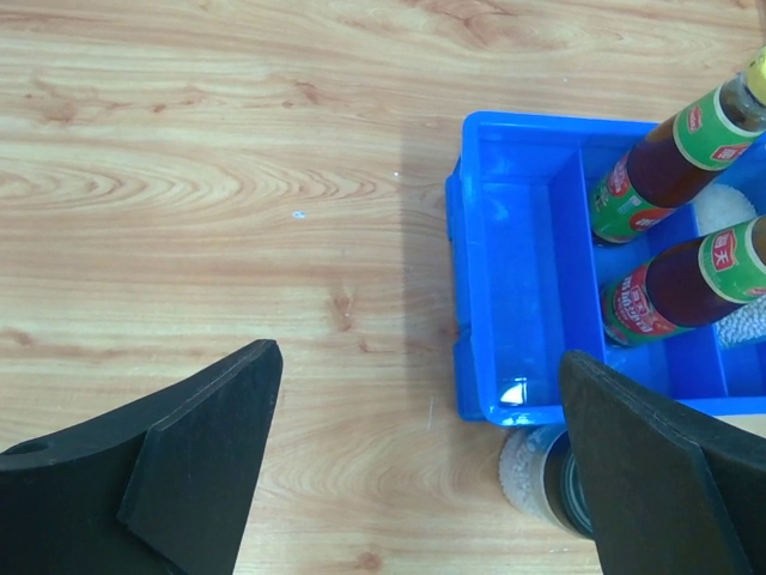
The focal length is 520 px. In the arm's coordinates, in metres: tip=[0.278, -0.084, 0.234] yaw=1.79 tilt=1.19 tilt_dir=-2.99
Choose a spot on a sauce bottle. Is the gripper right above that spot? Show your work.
Sauce bottle: at (687, 150)
Going straight down, the gripper lands at: (370, 415)
Error right in the picture ≈ 0.165 m
Error up in the picture ≈ 0.141 m
Picture right, in the arm's axes = (cos(yaw), sin(yaw)) = (cos(1.79), sin(1.79)) = (-0.217, 0.976)
Picture up, in the arm's axes = (-sin(yaw), cos(yaw)) = (-0.976, -0.217)
Move = error right × picture right + error up × picture up = 0.165 × (-0.217, 0.976) + 0.141 × (-0.976, -0.217) = (-0.173, 0.130) m
Target = tip + move = (0.278, -0.084) + (-0.173, 0.130) = (0.105, 0.046) m
Length of the move = √((-0.173)² + 0.130²) = 0.216 m
Lined up (within 0.02 m)? 0.216 ≥ 0.02, so no
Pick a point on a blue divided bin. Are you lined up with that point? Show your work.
Blue divided bin: at (532, 268)
Going straight down, the gripper lands at: (370, 415)
Error right in the picture ≈ 0.120 m
Error up in the picture ≈ 0.115 m
Picture right, in the arm's axes = (cos(yaw), sin(yaw)) = (cos(1.79), sin(1.79)) = (-0.217, 0.976)
Picture up, in the arm's axes = (-sin(yaw), cos(yaw)) = (-0.976, -0.217)
Move = error right × picture right + error up × picture up = 0.120 × (-0.217, 0.976) + 0.115 × (-0.976, -0.217) = (-0.138, 0.092) m
Target = tip + move = (0.278, -0.084) + (-0.138, 0.092) = (0.140, 0.008) m
Length of the move = √((-0.138)² + 0.092²) = 0.166 m
Lined up (within 0.02 m)? 0.166 ≥ 0.02, so no
